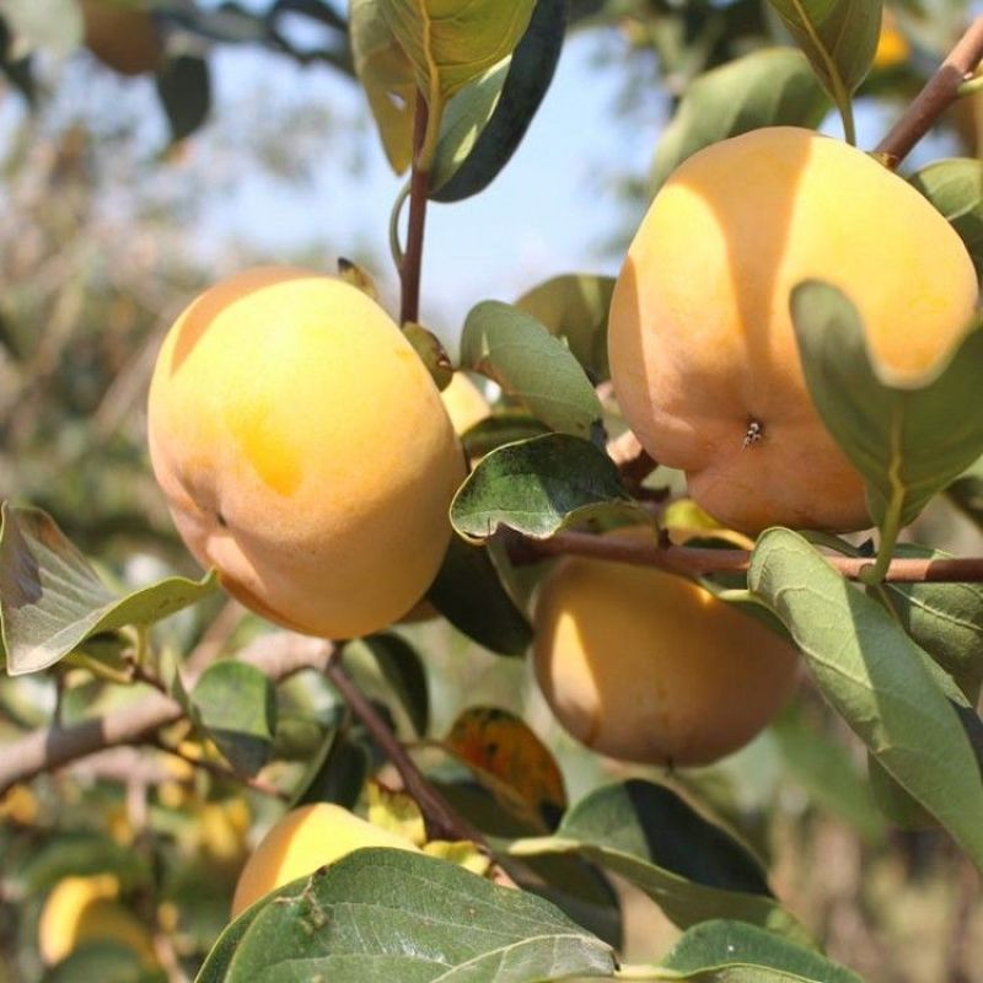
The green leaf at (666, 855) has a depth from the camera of nineteen inches.
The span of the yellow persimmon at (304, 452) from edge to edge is three inches.
